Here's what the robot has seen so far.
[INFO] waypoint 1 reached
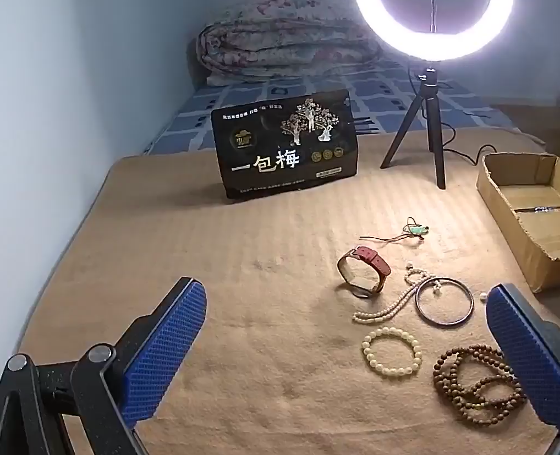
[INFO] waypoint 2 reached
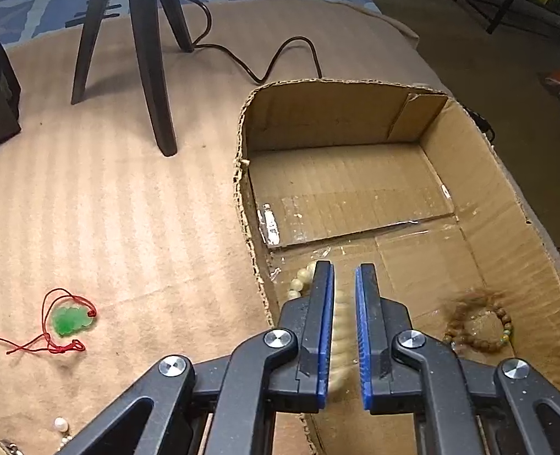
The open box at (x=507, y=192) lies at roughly 0.199 meters from the camera.
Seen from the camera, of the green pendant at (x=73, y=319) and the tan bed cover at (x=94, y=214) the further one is the tan bed cover.
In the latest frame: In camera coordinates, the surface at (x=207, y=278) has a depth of 0.210 meters.
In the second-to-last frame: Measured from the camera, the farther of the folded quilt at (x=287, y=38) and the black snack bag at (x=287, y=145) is the folded quilt.
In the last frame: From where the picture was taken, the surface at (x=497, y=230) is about 0.211 meters away.
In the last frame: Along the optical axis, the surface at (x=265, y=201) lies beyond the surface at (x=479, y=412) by 0.169 meters.
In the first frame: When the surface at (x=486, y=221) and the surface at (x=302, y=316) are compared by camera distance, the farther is the surface at (x=486, y=221).
